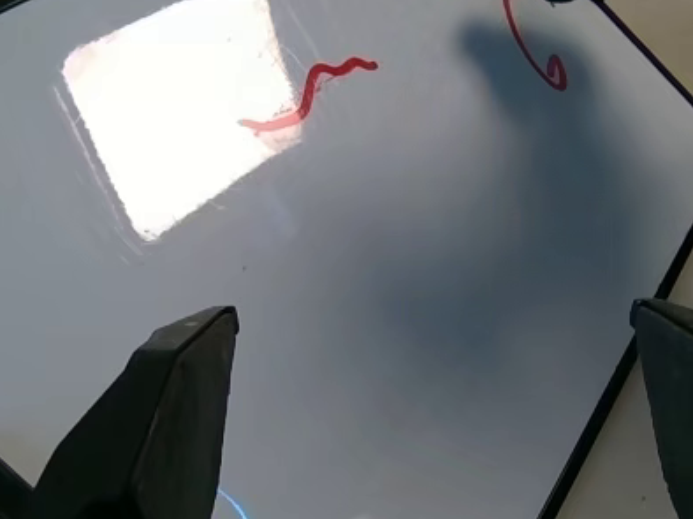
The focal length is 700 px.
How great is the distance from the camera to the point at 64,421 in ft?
0.522

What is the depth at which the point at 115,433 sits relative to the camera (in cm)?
8.6

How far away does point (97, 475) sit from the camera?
0.262ft

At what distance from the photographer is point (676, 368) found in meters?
0.104
